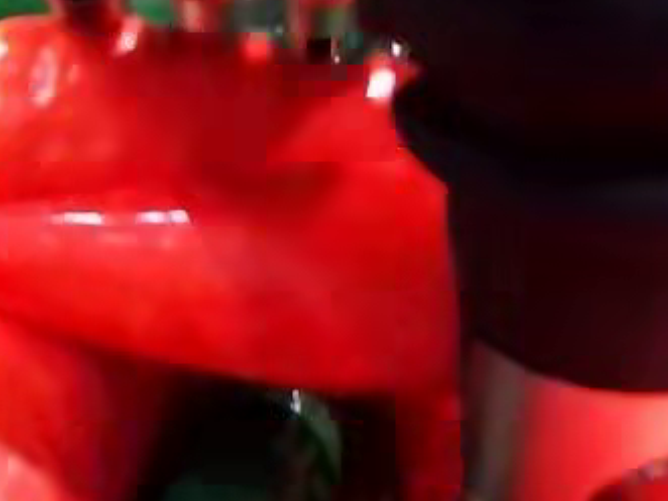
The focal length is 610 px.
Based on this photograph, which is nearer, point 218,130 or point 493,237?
point 493,237

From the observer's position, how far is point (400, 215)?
0.281 feet

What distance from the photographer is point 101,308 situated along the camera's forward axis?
0.283 ft

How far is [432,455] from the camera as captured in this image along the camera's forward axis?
0.100m

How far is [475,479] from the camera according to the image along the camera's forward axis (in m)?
0.080

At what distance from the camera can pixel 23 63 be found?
9.4 centimetres

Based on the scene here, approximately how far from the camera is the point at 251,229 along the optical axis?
8.6cm

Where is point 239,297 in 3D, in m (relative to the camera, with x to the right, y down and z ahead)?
(-0.013, 0.007, 0.085)

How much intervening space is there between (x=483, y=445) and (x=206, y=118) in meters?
0.061

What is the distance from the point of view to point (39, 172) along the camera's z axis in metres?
0.092

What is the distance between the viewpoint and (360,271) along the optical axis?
0.084m

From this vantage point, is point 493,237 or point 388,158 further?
point 388,158

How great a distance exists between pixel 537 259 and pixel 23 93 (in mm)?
79

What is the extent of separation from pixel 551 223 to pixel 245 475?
0.066 m

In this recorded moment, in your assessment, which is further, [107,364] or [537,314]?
[107,364]

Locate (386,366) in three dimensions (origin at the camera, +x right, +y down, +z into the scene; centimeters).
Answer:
(0.7, 1.6, 8.6)

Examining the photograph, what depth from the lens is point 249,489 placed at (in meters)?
0.097

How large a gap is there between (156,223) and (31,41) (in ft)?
0.125

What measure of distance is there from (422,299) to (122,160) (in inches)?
2.00

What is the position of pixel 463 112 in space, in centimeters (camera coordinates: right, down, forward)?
(1.3, -1.4, 6.4)
